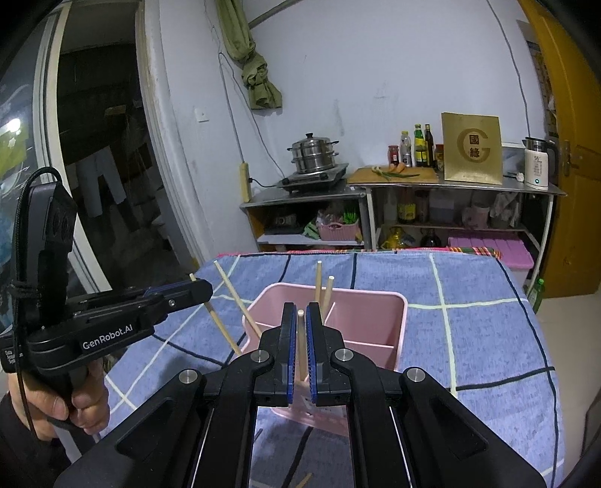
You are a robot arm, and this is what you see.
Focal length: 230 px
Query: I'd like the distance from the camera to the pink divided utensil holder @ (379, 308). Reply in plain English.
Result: Relative to the camera, the pink divided utensil holder @ (379, 308) sits at a depth of 20.7cm.
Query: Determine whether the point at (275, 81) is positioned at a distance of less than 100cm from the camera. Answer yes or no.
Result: no
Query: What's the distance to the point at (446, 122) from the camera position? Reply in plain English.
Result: The z-distance from the camera to the point at (446, 122) is 72.4cm.
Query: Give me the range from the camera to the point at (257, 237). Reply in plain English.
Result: The range from the camera to the point at (257, 237) is 149.1cm.
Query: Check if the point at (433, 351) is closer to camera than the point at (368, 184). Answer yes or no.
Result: yes
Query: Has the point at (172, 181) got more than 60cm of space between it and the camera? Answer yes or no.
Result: yes
